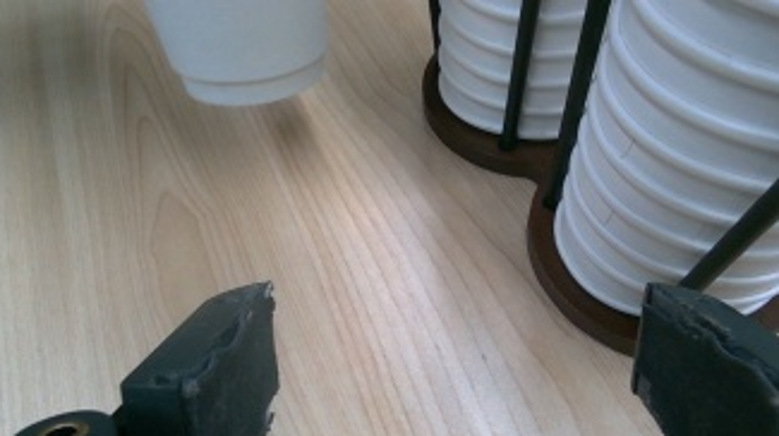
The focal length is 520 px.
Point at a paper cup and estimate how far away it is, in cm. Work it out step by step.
Position in the image: (243, 44)
Endpoints: (166, 52), (324, 52)
Apparent size = 324 − 166 = 158 px
Actual size ≈ 6.1 cm
Depth = focal length × actual size / apparent size = 520 × 6.1 / 158 = 20.1 cm
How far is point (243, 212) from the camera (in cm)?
23.8
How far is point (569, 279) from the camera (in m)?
0.20
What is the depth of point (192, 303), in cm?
21.4
